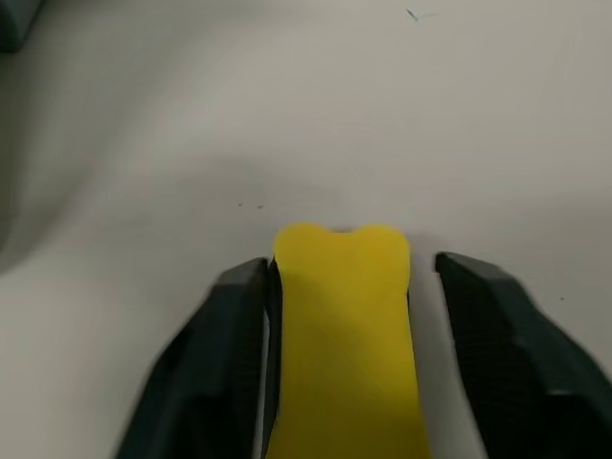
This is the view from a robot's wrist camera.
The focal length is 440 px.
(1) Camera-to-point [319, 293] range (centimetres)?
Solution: 9.7
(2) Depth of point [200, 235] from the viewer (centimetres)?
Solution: 11.7
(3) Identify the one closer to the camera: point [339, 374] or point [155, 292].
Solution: point [339, 374]
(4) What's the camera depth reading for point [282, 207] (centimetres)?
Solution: 12.4
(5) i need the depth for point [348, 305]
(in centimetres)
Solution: 9.6
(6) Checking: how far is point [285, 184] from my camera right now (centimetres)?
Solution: 12.7
